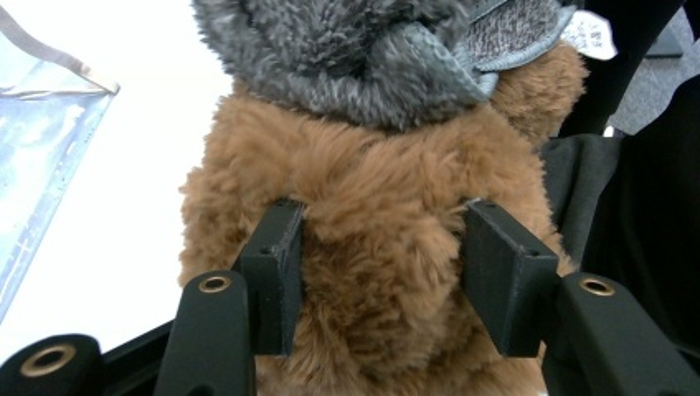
The real-world distance between the spot at pixel (124, 28) and the spot at pixel (18, 33) is approximately 0.14 metres.
The direct distance between the spot at pixel (593, 238) and the spot at pixel (187, 23) works out to 0.40 metres.
The z-distance from the camera to the spot at pixel (18, 33) is 0.20 metres.
Of the spot at pixel (159, 254) and the spot at pixel (124, 28), the shallower in depth is the spot at pixel (159, 254).
